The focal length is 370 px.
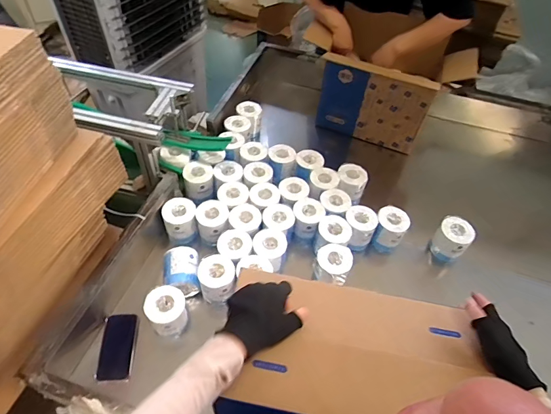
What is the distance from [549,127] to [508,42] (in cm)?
55.4

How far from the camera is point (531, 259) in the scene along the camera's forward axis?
1.232 meters

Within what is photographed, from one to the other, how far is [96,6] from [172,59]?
1.729 ft

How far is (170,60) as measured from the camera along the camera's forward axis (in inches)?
79.55

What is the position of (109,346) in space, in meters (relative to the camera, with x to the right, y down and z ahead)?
(-0.494, 0.416, 1.106)

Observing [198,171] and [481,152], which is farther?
[481,152]

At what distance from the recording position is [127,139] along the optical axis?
1044mm

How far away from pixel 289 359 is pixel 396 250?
0.692m

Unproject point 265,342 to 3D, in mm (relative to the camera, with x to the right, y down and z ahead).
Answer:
(-13, 181, 499)

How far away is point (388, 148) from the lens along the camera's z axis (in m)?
1.503

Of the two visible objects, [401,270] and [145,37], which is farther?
[145,37]

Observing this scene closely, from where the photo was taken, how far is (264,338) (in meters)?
0.498

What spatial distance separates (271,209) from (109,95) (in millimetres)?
1340

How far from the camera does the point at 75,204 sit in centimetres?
84.8

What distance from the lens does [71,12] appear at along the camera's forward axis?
1651mm

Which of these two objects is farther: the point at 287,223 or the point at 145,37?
the point at 145,37

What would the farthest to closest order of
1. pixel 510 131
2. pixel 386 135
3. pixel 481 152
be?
pixel 481 152
pixel 510 131
pixel 386 135

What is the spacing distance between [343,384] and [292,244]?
643 millimetres

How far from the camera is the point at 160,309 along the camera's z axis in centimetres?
89.3

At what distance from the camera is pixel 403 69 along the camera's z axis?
1354 millimetres

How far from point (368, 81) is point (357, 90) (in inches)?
2.12

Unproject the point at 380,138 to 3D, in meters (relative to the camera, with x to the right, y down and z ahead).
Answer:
(0.422, -0.274, 1.496)

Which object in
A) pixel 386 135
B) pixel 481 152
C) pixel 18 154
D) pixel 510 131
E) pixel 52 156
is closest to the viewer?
pixel 18 154
